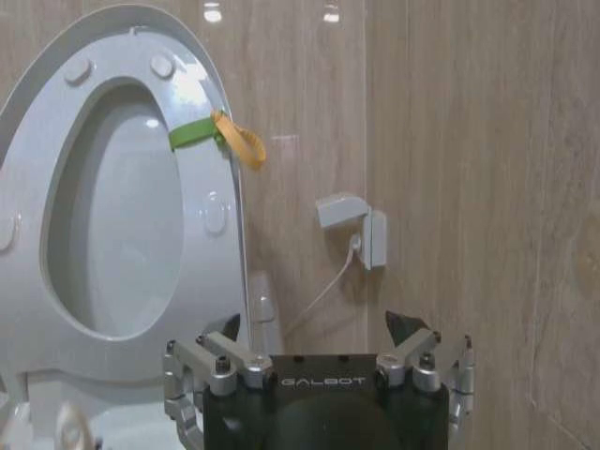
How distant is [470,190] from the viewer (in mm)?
414

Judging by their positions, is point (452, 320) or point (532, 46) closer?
point (532, 46)

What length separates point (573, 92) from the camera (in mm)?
271

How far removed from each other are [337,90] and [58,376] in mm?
738

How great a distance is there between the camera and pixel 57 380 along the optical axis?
427mm

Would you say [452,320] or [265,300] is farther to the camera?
[265,300]

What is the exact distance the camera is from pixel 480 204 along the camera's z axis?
1.290ft

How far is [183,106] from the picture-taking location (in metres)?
0.476

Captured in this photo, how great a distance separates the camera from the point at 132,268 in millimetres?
496

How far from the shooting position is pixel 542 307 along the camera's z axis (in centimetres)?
30.6

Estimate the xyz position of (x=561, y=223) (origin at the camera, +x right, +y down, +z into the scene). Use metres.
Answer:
(0.240, -0.006, 0.284)

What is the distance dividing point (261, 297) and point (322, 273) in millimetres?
233

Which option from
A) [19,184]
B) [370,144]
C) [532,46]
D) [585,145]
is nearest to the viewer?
[585,145]

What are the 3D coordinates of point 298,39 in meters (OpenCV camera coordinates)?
(-0.017, -0.381, 0.802)

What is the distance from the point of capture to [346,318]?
0.861 m

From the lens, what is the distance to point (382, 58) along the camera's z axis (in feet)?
2.304

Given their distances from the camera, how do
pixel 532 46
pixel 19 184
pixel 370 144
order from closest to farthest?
pixel 532 46, pixel 19 184, pixel 370 144

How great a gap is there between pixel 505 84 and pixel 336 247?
1.819 feet

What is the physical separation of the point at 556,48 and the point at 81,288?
2.153ft

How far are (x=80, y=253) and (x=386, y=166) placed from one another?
60.7 centimetres

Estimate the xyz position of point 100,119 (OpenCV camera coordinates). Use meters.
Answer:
(-0.340, -0.140, 0.501)

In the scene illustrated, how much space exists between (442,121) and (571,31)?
207 millimetres

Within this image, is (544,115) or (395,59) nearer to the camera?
(544,115)
